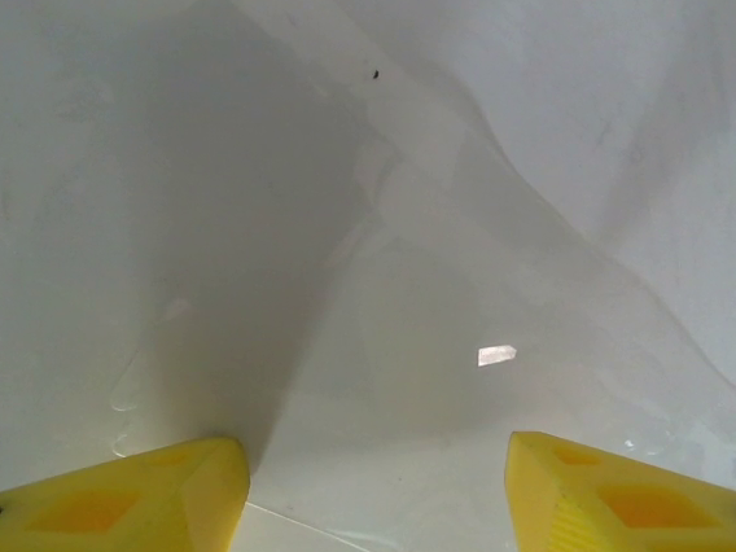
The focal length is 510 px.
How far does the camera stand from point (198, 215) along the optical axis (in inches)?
3.06

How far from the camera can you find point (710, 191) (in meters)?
0.103

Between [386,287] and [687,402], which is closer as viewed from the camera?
[386,287]

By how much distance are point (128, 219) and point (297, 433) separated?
0.157 feet

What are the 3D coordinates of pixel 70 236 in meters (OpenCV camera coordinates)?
(-0.044, -0.006, 0.074)

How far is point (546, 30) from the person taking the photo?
84 mm

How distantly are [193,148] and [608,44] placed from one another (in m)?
0.072

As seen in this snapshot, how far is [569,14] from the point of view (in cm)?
8.4

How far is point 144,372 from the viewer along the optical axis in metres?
0.083

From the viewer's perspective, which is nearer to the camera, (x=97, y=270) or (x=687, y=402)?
(x=97, y=270)

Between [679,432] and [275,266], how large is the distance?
0.107 m

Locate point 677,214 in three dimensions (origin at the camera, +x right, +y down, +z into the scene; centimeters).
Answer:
(6.3, -1.2, 10.3)

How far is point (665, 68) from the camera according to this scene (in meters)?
0.092

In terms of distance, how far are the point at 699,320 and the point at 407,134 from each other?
0.267ft

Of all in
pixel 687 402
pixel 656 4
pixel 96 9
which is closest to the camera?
pixel 96 9

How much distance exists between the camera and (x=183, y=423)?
0.088 m

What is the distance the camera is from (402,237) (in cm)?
8.8

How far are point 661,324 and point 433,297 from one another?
0.055m

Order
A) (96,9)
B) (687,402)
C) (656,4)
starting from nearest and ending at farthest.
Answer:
(96,9)
(656,4)
(687,402)

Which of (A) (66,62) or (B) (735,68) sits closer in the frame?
(A) (66,62)

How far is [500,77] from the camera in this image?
0.084 m

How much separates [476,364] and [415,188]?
0.124 feet

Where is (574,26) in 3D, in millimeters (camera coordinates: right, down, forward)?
(35, -42, 85)
